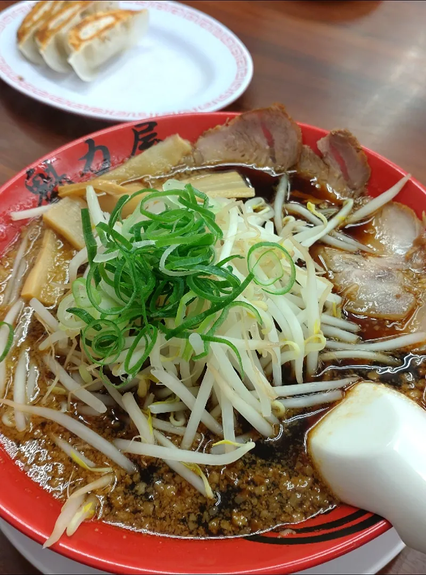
| the chashu pork slice located at (252, 141) depth estimate | 32.1 cm |
